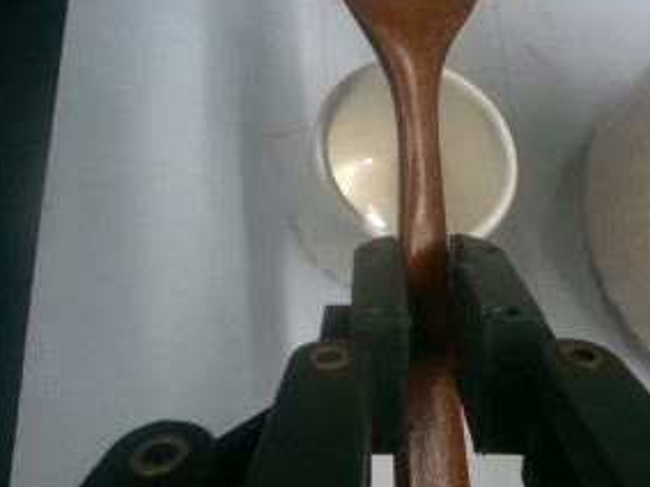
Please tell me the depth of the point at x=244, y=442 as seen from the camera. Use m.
~0.067 metres
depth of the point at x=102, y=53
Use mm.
~218 millimetres
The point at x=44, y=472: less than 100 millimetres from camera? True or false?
false
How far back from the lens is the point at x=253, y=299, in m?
~0.198 metres
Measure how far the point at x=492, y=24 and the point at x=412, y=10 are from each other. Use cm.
~18.5 centimetres
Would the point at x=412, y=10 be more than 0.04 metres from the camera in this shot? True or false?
true
